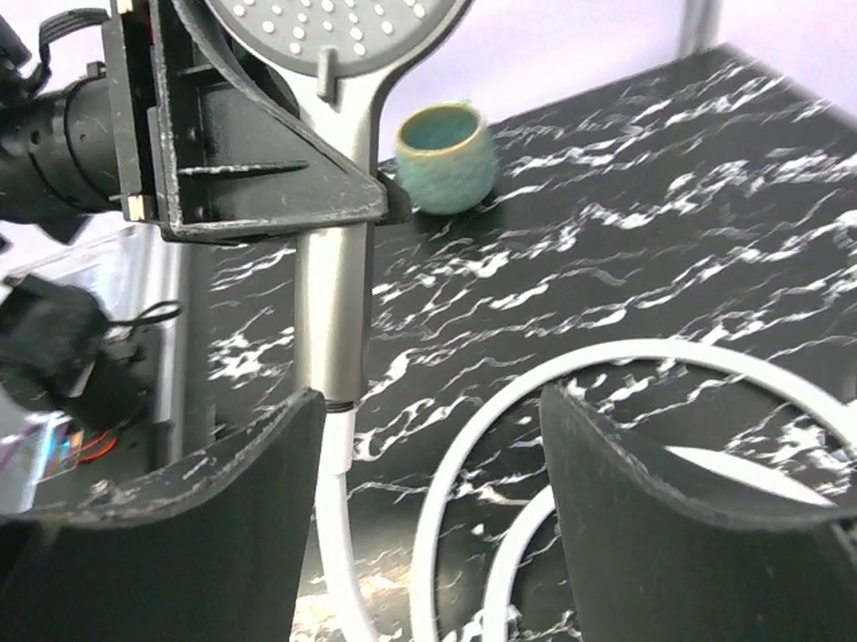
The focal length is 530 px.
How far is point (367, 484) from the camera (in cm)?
40.0
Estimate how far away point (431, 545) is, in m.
0.354
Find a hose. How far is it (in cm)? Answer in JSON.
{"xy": [771, 377], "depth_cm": 37.8}
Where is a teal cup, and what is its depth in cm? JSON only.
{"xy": [430, 173], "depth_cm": 51.9}
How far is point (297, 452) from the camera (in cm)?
12.3
